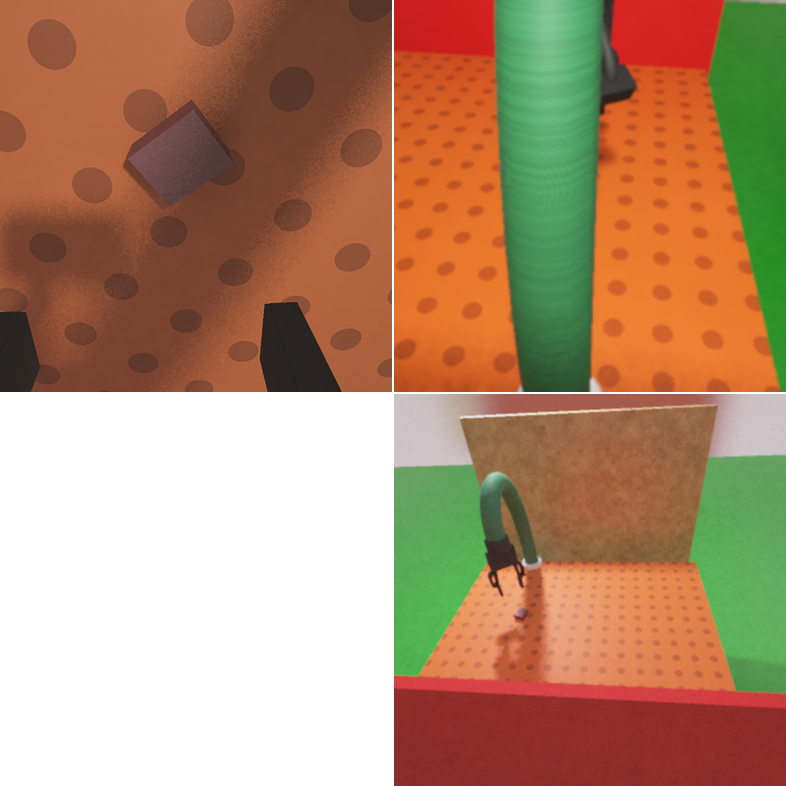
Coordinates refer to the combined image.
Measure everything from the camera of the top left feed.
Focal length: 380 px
How far ahead of the fingertips is the block seen at (180, 154), measured along the gripper's pointing direction in centimetres? A rough figure will do. Leave out the unit.
11
Determine the left-right offset of the block seen at (180, 154) from the fingertips. Use centimetres. A rough figure will do.
1 to the right
